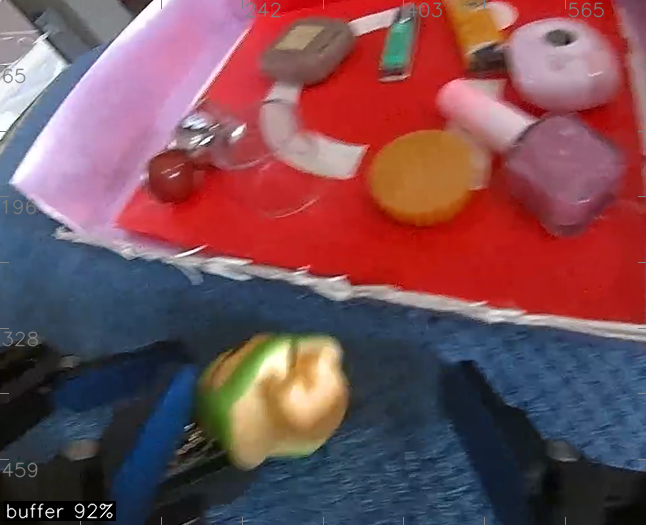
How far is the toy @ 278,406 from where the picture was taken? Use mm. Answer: Around 104 millimeters.
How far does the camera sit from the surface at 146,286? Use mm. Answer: Around 193 millimeters.
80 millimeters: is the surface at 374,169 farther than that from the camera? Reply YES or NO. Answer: YES.
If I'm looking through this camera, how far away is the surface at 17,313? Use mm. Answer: Around 242 millimeters.
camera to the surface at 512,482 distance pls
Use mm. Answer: Around 68 millimeters.
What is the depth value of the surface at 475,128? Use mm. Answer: Around 144 millimeters.
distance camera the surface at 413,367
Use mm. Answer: Around 127 millimeters.
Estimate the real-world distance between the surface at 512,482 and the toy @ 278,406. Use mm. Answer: Around 62 millimeters.
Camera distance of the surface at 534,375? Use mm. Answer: Around 111 millimeters.
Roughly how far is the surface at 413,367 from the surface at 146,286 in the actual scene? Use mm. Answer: Around 136 millimeters.
